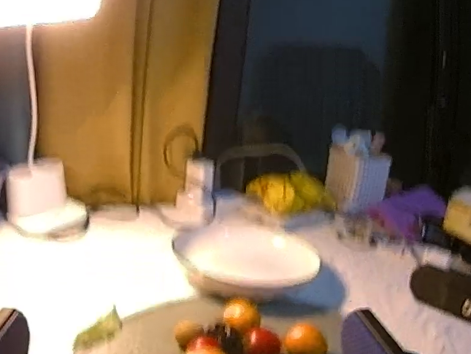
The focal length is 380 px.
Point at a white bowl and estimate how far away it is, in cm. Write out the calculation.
Location: (251, 260)
Edge pixels: (176, 255), (319, 267)
Span in the image = √((319 − 176)² + (267 − 255)²) = 144 px
Real span ≈ 17.0 cm
Distance from the camera = focal length × real span / span in the image = 380 × 17.0 / 144 = 44.9 cm
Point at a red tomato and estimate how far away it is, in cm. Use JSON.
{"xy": [261, 343], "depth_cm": 28.3}
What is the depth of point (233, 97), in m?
0.684
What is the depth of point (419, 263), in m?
0.458
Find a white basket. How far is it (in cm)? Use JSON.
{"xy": [356, 180], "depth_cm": 63.0}
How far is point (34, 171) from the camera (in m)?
0.500
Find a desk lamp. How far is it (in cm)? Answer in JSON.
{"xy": [39, 205], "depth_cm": 50.3}
